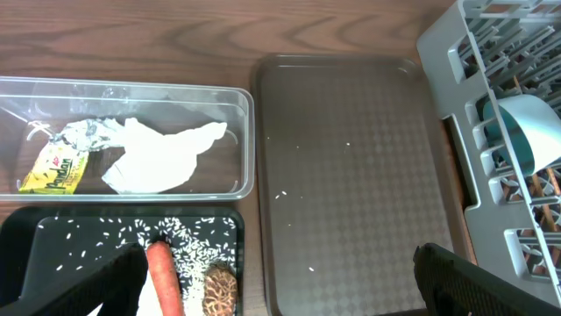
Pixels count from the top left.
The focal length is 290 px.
To line up with the black tray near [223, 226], the gripper must shift left.
In the plane normal to the approach direction, the tool must move to align with the carrot by 14.2 centimetres left and 20.0 centimetres down.
The horizontal offset in the image from the tool tip to the blue-inside cup is 30.7 centimetres right.
The approach depth from the fingertips to the black tray is about 23.4 centimetres.
Aligning the TCP with the crumpled white wrapper requires a shift to the left.
The photo places the blue-inside cup at a depth of 35.6 centimetres.
